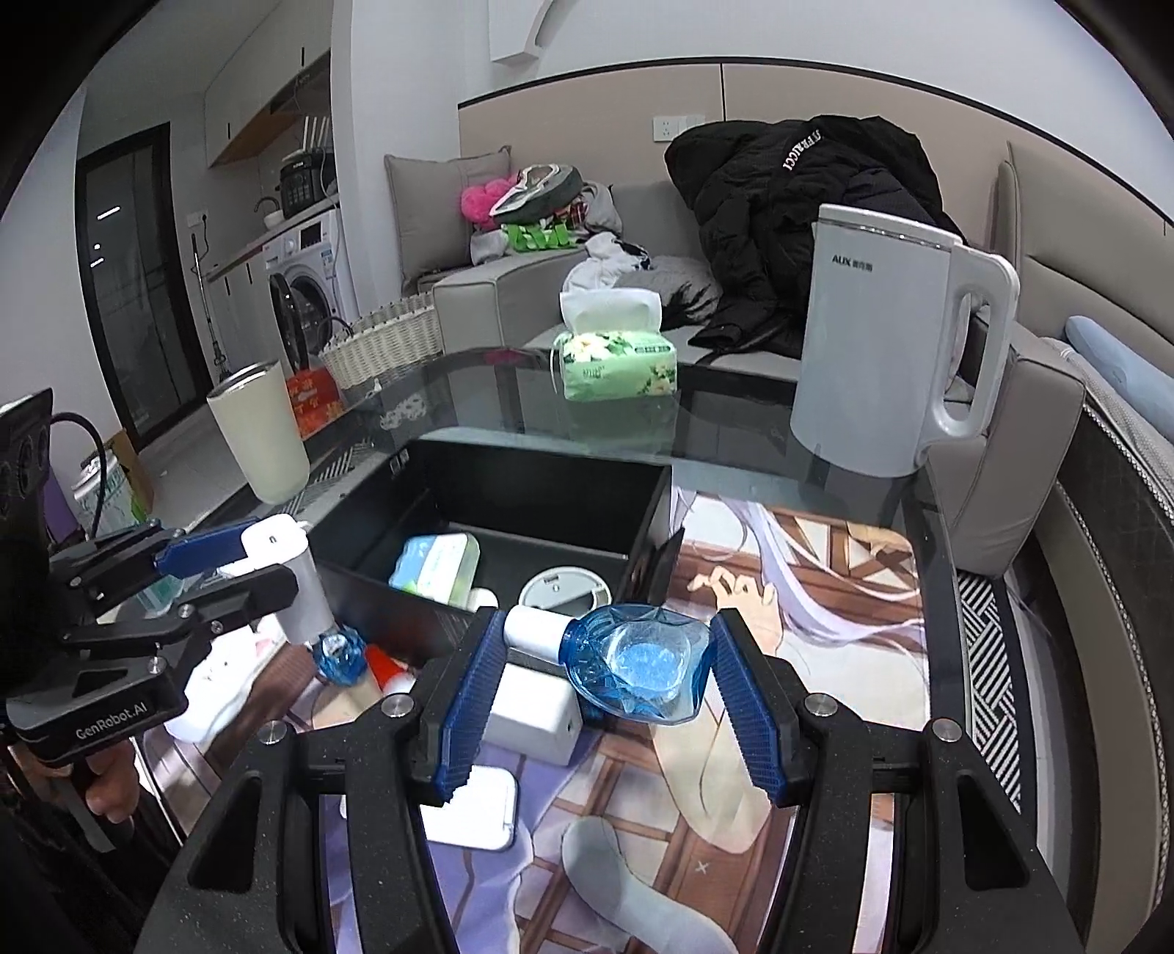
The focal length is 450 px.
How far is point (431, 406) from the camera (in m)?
0.51
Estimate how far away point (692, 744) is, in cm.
18.6
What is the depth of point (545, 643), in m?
0.11
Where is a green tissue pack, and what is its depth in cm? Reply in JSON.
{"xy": [625, 359], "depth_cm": 44.2}
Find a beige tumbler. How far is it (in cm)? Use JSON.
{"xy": [250, 405], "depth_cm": 29.8}
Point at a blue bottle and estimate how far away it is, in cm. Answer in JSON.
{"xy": [637, 660], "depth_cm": 10.5}
